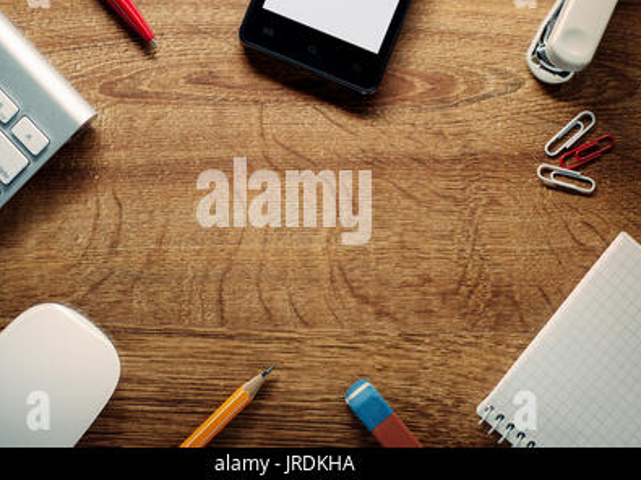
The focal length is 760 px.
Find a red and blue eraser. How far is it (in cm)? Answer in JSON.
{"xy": [378, 415], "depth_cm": 35.3}
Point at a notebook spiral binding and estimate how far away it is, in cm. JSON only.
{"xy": [503, 430], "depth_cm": 35.8}
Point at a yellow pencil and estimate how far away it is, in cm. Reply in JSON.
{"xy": [226, 411], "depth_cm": 35.4}
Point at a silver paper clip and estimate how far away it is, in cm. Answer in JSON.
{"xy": [568, 179], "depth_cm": 36.5}
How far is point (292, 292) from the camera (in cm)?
36.5
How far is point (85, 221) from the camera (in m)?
0.366
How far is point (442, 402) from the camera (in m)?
0.363
